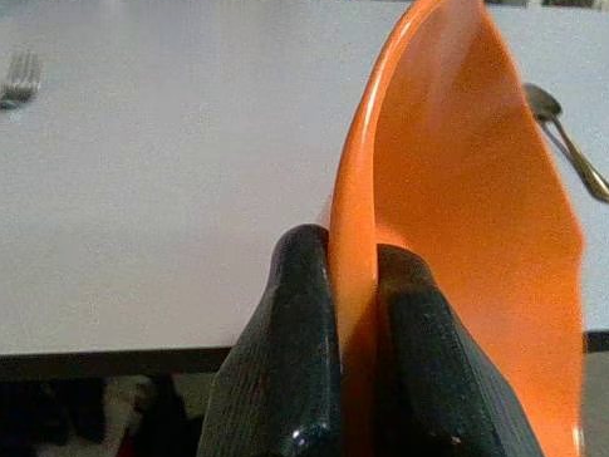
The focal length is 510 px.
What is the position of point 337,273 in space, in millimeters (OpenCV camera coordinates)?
(5, 7, 76)

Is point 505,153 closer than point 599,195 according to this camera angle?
Yes

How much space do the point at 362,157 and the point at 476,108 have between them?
9.3 cm

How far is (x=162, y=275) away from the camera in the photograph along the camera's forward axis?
23.7 cm

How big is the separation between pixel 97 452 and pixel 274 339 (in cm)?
71.8

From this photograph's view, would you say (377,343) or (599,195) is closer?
(377,343)

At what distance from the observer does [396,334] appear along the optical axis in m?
0.067

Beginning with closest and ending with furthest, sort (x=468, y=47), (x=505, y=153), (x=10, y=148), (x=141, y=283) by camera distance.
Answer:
(x=468, y=47)
(x=505, y=153)
(x=141, y=283)
(x=10, y=148)

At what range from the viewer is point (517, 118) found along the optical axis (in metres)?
0.170

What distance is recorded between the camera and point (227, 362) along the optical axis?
0.215 feet

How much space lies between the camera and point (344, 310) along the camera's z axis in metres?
0.074

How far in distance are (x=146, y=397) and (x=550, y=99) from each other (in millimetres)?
658

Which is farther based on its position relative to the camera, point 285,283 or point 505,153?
point 505,153

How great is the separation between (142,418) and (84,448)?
0.312 ft

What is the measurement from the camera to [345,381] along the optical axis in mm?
71

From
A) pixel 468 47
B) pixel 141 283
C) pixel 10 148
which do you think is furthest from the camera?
pixel 10 148

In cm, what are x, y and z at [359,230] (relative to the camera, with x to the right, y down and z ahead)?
(0.8, 0.0, 7.8)

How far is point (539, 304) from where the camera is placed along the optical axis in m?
0.201

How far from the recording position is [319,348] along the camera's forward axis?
0.063m

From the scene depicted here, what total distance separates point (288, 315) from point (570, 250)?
0.175m

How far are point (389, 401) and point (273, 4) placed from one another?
76.9 cm

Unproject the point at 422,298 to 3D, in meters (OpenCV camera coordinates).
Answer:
(0.016, 0.010, 0.070)

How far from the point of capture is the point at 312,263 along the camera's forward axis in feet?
0.248
